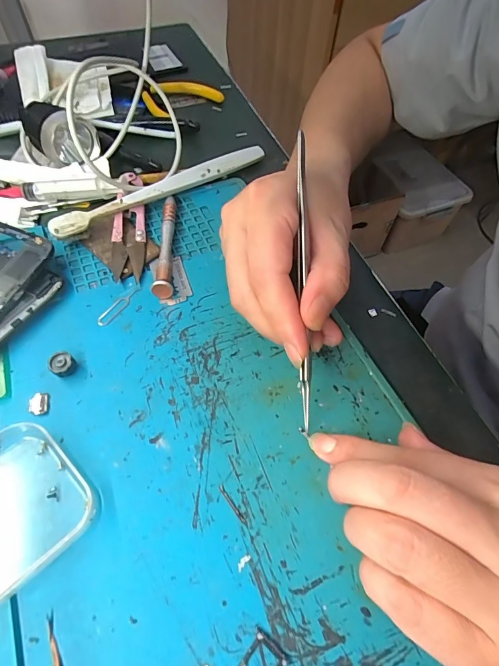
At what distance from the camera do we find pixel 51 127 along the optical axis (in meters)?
0.282

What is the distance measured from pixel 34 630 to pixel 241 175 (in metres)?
0.313

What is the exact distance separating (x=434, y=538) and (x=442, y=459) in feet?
0.134

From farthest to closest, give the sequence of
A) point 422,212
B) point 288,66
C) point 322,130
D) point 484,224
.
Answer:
point 484,224
point 422,212
point 288,66
point 322,130

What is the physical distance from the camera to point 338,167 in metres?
0.240

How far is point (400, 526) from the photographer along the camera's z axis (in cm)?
13.4

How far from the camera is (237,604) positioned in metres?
0.162

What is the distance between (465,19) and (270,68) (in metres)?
0.738

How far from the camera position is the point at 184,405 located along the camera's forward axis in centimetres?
20.9

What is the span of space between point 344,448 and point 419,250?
4.282 feet

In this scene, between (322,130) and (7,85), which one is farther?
(7,85)

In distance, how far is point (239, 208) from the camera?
202mm

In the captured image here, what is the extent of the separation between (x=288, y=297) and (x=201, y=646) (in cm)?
15.5

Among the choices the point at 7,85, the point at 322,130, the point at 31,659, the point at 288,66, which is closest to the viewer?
the point at 31,659

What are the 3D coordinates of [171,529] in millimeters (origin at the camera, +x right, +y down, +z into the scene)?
(-37, 93, 176)

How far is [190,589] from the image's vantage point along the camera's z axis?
6.45 inches

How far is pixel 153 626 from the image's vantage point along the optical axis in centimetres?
15.6

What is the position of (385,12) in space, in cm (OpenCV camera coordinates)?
(24.1, -56.9, 66.3)

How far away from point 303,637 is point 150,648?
63mm

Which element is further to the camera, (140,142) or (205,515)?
(140,142)

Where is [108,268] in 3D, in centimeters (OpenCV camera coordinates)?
(-9.6, -4.4, 25.6)

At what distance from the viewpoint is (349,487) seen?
153 mm

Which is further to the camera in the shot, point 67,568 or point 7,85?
point 7,85
